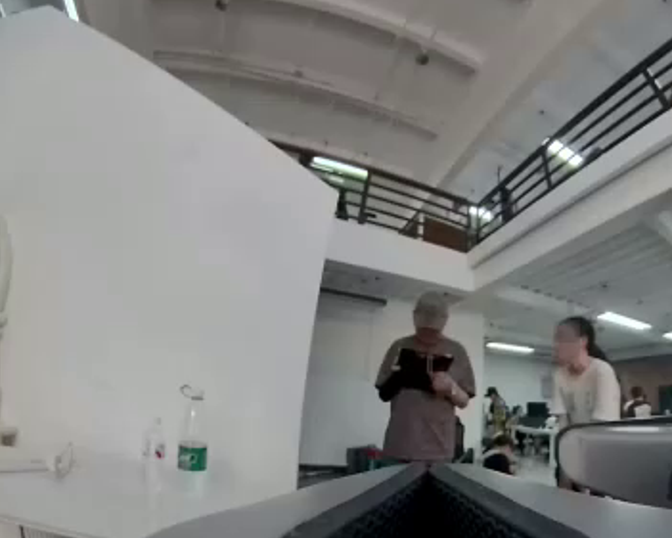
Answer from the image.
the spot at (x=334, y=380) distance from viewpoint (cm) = 324
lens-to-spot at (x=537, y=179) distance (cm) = 257
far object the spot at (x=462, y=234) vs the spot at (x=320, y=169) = spot at (x=320, y=169)
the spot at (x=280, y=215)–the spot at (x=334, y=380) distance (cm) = 249
